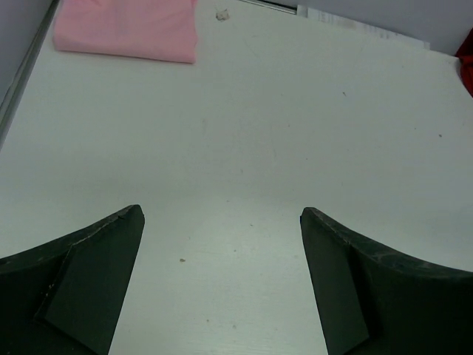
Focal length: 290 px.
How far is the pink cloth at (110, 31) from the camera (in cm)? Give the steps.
Real span: about 21.9 cm
Endpoints: (54, 31), (195, 31)
Span in the image = 195 - 54 = 141 px
Depth = focal length * real span / span in the image = 290 * 21.9 / 141 = 45.0 cm
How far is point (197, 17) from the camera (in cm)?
52.0
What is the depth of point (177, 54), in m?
0.47
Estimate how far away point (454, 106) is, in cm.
58.7
